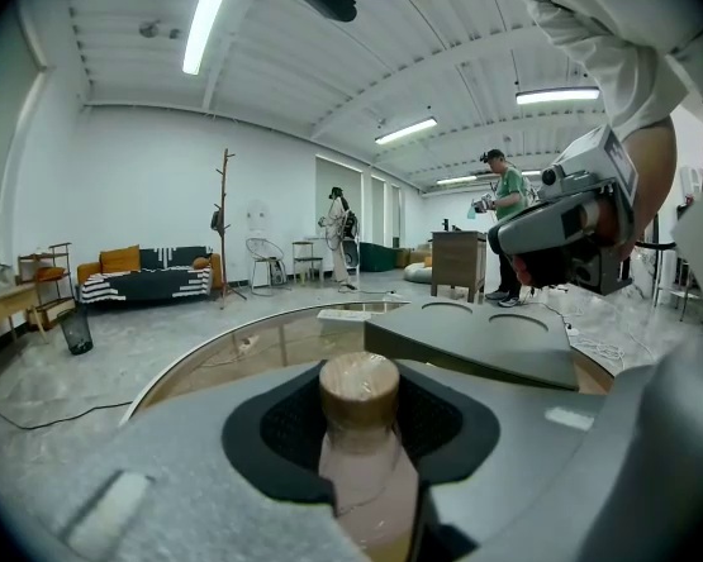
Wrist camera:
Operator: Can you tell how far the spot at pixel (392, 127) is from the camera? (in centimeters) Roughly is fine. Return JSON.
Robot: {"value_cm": 292}
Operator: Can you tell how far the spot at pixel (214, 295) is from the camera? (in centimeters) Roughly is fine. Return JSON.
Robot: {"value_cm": 220}
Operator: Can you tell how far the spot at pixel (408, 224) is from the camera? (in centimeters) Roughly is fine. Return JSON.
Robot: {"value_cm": 578}
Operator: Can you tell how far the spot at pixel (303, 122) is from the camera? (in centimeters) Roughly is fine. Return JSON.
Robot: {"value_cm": 274}
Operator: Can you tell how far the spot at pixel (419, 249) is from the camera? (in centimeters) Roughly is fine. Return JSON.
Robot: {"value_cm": 485}
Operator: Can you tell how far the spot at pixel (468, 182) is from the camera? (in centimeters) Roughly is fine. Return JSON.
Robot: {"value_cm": 501}
